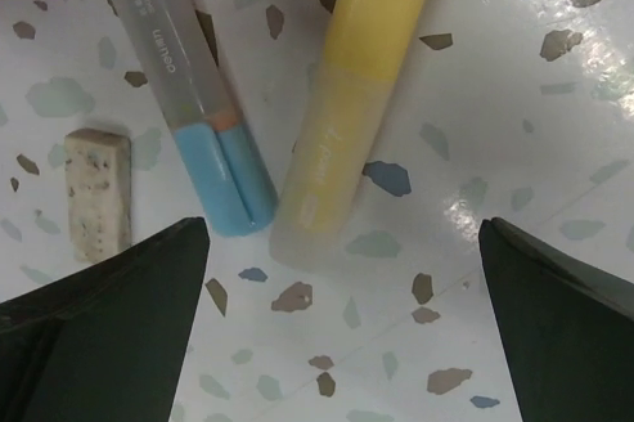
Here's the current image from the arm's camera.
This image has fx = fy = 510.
Q: I need the width of the blue cap.
A: Probably around 2.4 cm.
Q: How long is the blue cap physically?
A: It's 4.1 cm long.
Q: Measure the beige eraser located at (97, 170) to the blue cap located at (228, 174), straight line.
A: Somewhere around 5.2 cm.
Q: Range to the blue cap?
A: Approximately 17.0 cm.
